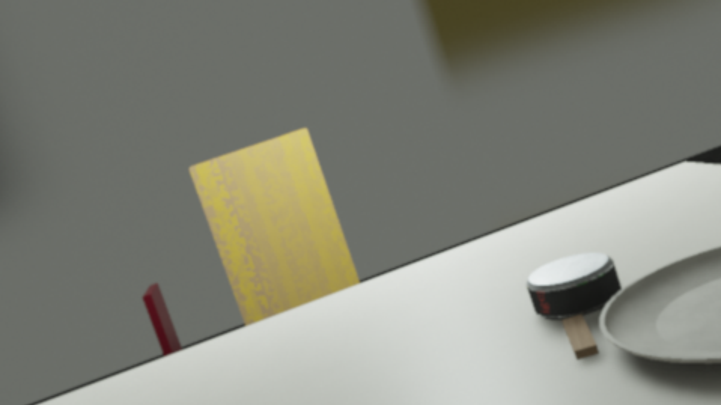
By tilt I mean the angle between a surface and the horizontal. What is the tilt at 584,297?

90°

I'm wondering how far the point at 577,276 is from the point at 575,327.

5.9 centimetres

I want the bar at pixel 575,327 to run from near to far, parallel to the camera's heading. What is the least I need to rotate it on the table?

9°

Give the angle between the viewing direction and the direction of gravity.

83°

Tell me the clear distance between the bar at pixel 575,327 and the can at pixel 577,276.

1.3 centimetres

